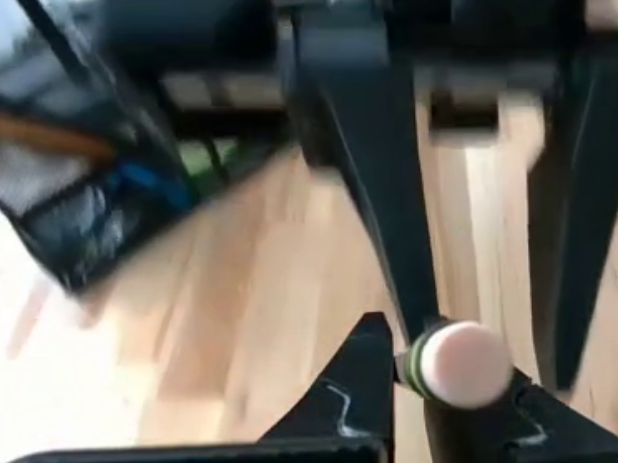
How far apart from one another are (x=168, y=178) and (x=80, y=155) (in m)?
0.06

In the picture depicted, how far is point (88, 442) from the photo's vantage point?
29.1 centimetres

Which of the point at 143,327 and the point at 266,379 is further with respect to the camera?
the point at 143,327

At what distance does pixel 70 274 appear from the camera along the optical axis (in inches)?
14.12

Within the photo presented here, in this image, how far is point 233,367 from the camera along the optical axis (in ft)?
0.97

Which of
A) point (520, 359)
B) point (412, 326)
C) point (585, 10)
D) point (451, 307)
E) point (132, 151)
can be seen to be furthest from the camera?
point (132, 151)

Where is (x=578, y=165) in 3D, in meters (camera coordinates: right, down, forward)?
(0.059, -0.015, 0.113)

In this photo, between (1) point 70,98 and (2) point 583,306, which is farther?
(1) point 70,98

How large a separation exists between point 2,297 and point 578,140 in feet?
1.25

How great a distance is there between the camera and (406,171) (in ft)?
0.36

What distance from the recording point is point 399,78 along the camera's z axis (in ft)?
0.38

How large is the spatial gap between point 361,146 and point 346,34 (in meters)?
0.03

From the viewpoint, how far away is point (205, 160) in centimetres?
39.4

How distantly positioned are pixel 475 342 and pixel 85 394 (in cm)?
28.9

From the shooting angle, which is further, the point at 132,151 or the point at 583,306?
the point at 132,151

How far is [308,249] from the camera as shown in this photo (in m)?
0.34

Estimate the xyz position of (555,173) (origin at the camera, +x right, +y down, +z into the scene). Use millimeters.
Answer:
(58, -14, 120)

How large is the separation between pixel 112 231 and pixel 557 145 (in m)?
0.31

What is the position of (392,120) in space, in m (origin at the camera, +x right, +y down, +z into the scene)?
(0.018, -0.023, 0.113)

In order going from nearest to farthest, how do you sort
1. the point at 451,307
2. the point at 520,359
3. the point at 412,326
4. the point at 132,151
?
the point at 412,326 → the point at 520,359 → the point at 451,307 → the point at 132,151

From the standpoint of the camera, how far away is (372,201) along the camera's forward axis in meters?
0.11

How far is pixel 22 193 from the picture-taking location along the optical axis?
0.39 metres

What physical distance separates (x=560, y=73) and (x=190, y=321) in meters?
0.26
